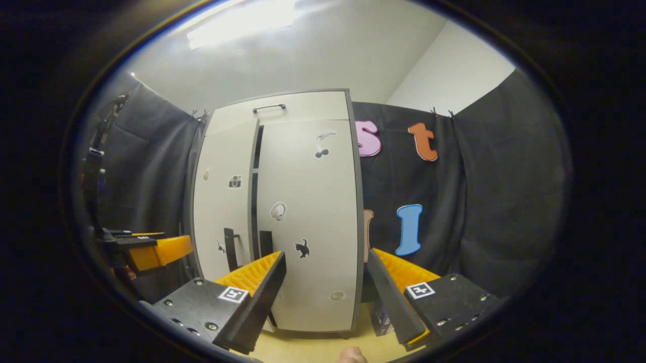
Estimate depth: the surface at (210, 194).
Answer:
37.2 cm
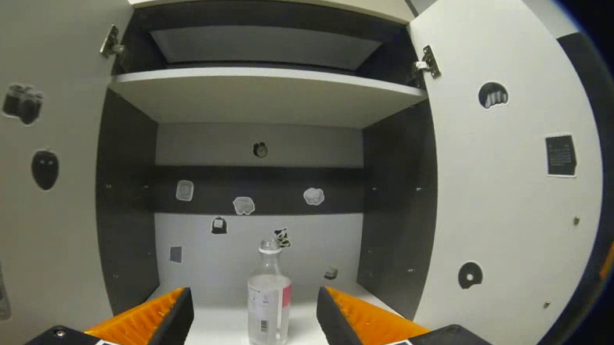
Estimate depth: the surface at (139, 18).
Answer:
27.7 cm
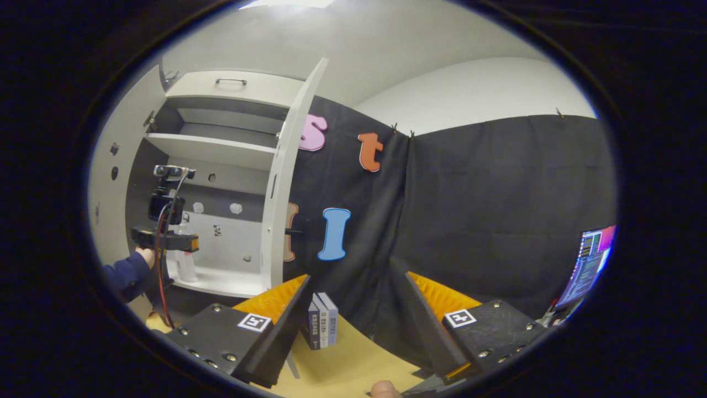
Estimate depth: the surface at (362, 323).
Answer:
100.8 cm
